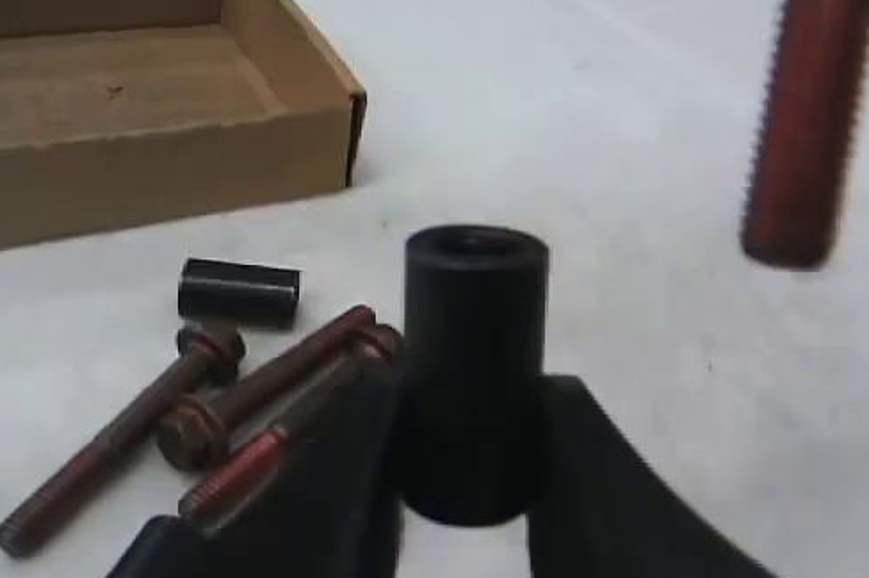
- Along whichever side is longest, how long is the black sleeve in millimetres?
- 37 mm
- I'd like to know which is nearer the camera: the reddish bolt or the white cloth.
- The reddish bolt
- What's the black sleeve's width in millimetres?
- 16 mm
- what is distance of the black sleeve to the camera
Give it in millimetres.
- 102 mm
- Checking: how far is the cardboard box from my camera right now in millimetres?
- 282 mm
